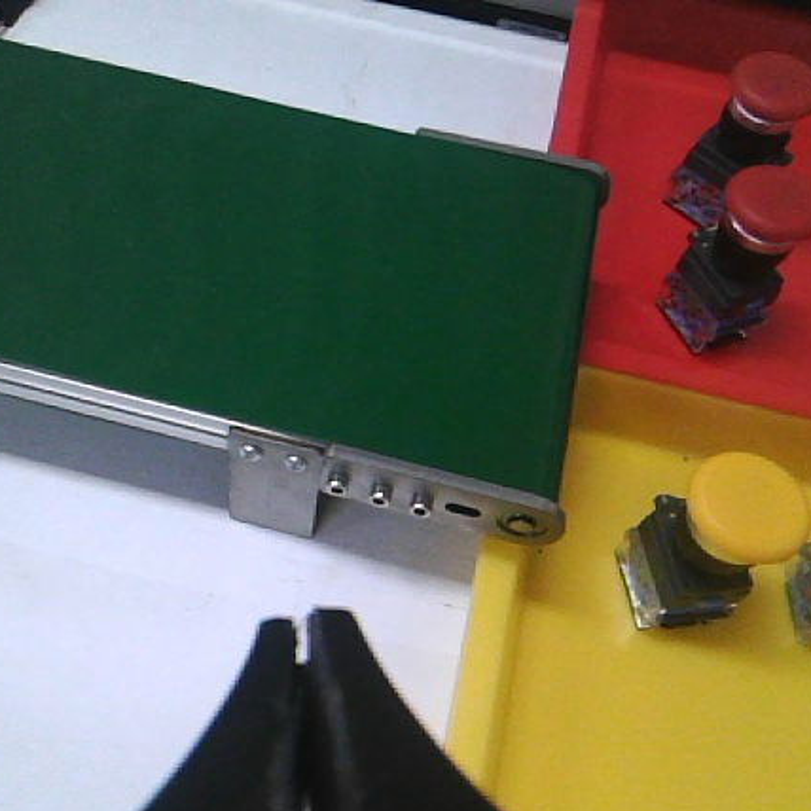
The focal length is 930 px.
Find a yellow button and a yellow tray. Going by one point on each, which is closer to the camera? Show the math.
Yellow button: at (751, 520), depth ≈ 28.6 cm
Yellow tray: at (717, 766), depth ≈ 32.1 cm
Depths: 28.6 < 32.1
Closer: yellow button
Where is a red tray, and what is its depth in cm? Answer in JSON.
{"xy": [650, 61], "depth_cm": 50.2}
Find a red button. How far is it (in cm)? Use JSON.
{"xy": [775, 86], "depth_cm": 38.5}
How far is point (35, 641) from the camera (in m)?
0.337
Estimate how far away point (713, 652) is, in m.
0.341
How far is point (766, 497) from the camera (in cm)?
29.0
